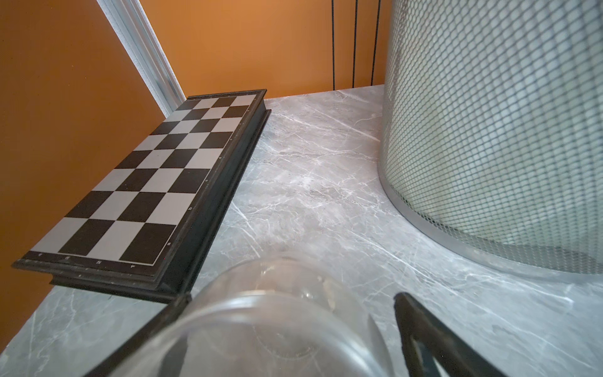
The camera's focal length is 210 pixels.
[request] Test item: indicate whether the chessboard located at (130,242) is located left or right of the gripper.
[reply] Left.
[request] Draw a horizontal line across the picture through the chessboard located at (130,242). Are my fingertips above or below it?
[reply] Below.
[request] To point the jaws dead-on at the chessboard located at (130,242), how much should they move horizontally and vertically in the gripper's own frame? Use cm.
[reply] 14.5 centimetres left; 3.8 centimetres down.
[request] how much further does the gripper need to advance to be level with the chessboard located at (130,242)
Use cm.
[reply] 8.2 centimetres.
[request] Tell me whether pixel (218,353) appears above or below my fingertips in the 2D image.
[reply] Below.
